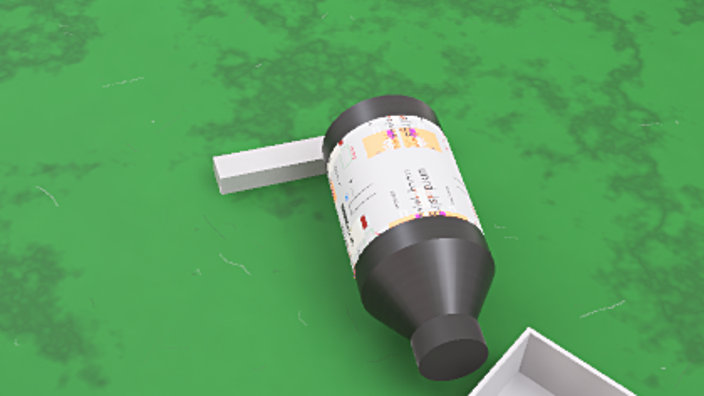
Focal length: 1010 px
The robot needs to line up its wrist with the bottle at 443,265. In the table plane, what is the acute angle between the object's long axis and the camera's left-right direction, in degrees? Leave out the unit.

78

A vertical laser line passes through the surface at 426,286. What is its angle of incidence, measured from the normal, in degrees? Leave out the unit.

38

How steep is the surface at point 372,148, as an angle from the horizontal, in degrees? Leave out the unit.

26

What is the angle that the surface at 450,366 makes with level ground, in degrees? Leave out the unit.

90

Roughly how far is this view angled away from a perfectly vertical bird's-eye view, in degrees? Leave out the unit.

43

